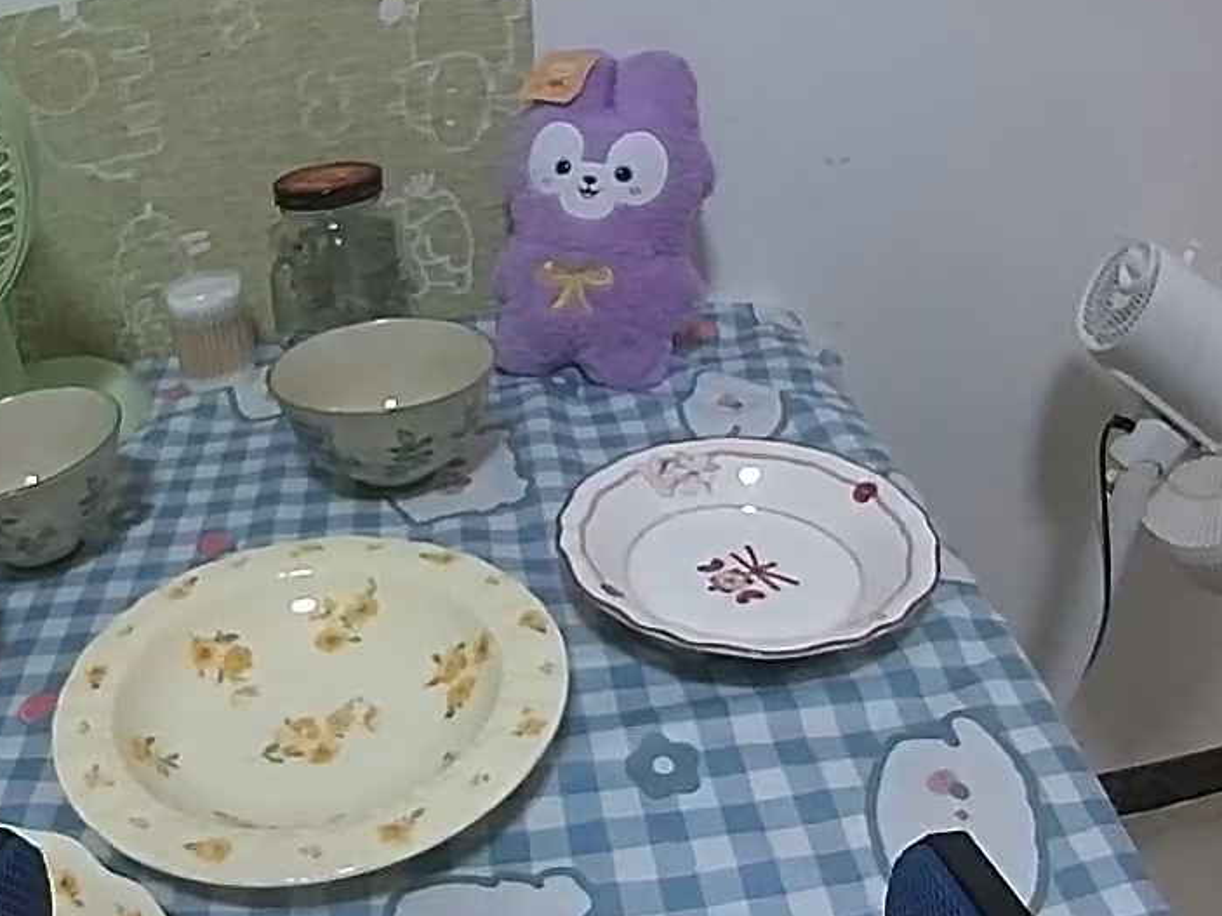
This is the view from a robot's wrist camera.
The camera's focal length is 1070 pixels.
From the image, the width of the plush toy seen at 605,176 is estimated at 11.9 centimetres.
A straight line from the plush toy seen at 605,176 to the flowered plate seen at 720,544 would be 26.4 centimetres long.
The nearer to the camera, of the flowered plate seen at 720,544 and the plush toy seen at 605,176, is the flowered plate.
